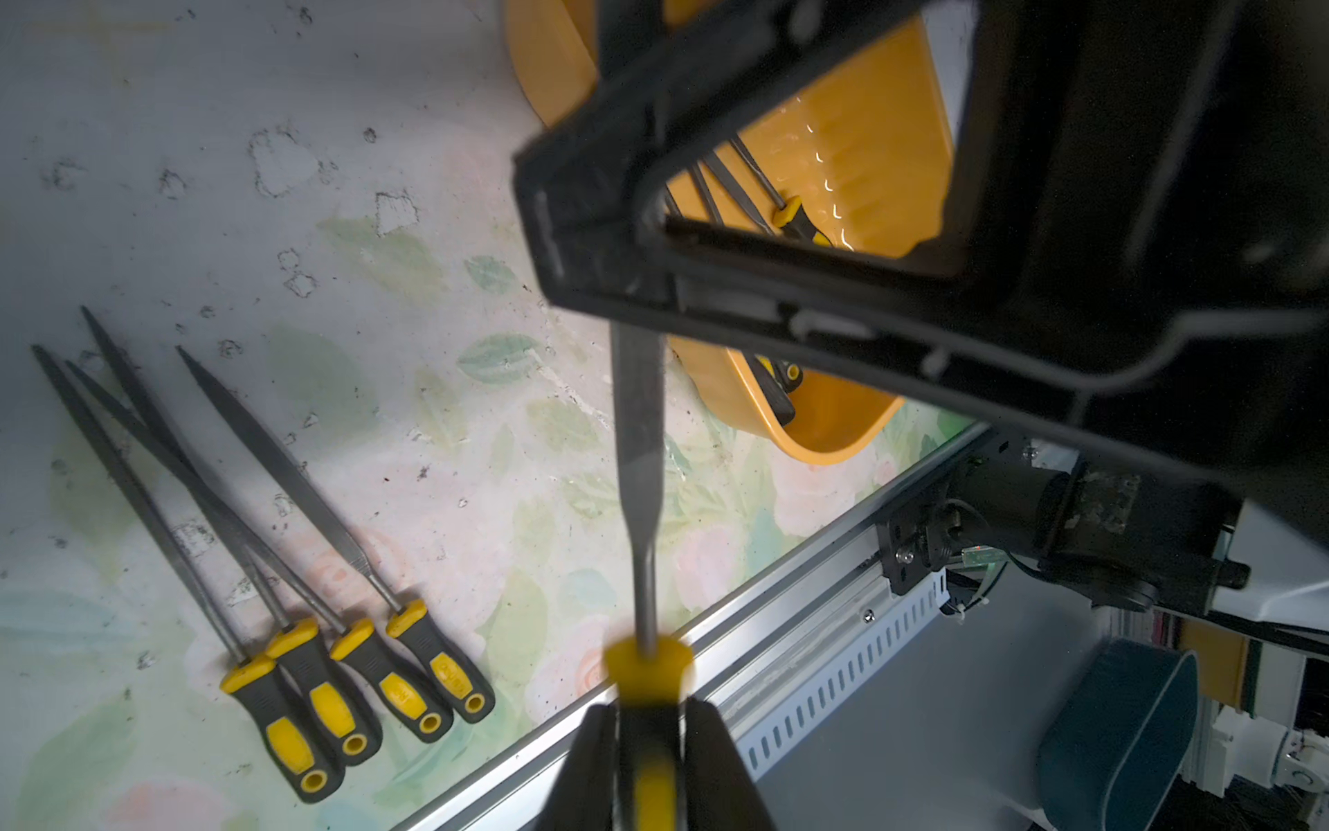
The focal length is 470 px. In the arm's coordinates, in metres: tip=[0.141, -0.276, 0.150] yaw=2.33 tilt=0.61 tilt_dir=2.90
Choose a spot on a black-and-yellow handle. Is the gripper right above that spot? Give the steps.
Black-and-yellow handle: at (408, 697)
Spot straight below the gripper: (652, 700)
Offset right in the image ≈ -0.043 m
Offset up in the image ≈ -0.064 m
Image right, in the arm's axes = (cos(yaw), sin(yaw)) = (cos(2.33), sin(2.33)) = (-0.688, 0.725)
Image up, in the arm's axes = (-sin(yaw), cos(yaw)) = (-0.725, -0.688)
Move = offset right × image right + offset up × image up = -0.043 × (-0.688, 0.725) + (-0.064) × (-0.725, -0.688) = (0.076, 0.013) m
Target = tip + move = (0.141, -0.276) + (0.076, 0.013) = (0.217, -0.263) m
Length of the move = √(0.076² + 0.013²) = 0.077 m
Lined up (within 0.02 m)? 0.077 ≥ 0.02, so no
